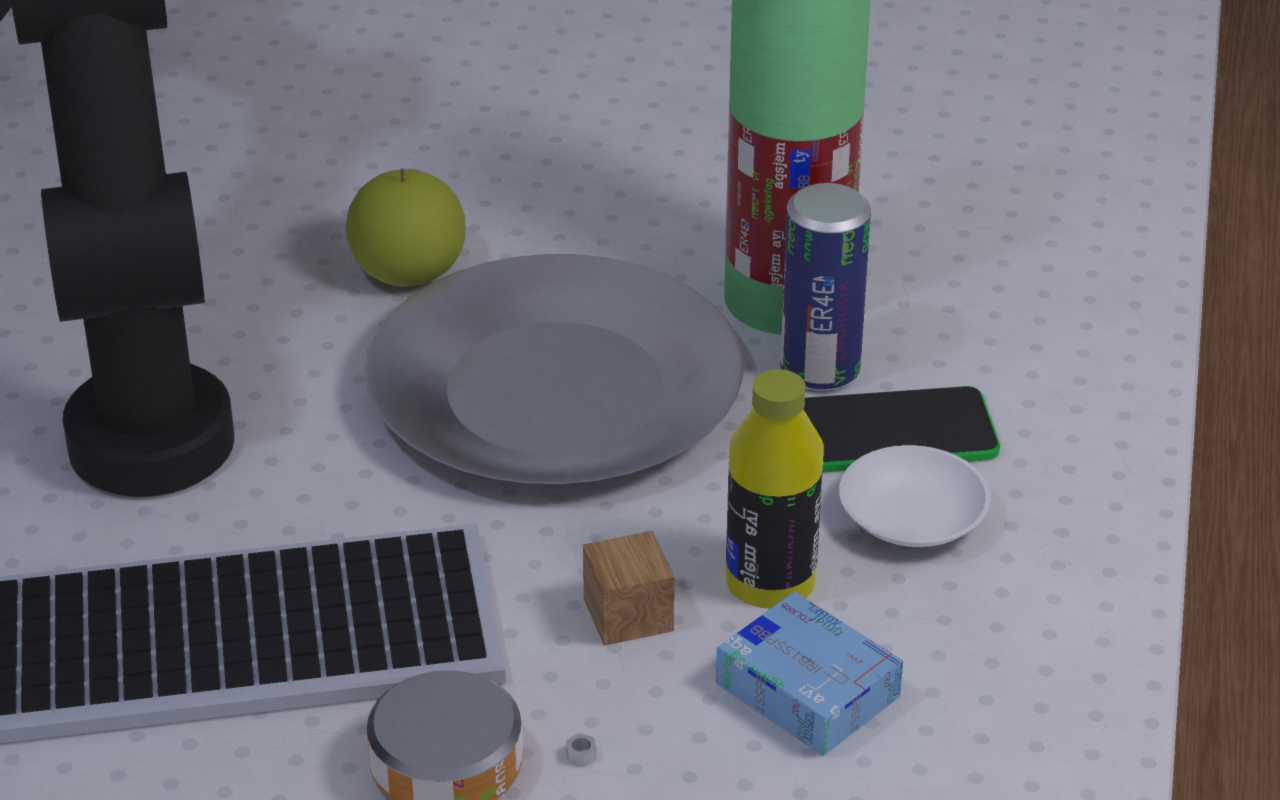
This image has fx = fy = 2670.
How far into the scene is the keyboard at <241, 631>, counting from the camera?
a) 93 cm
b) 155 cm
b
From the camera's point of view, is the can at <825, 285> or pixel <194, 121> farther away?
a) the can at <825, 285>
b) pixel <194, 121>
b
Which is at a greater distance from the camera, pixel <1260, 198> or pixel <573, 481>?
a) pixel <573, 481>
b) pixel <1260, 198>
b
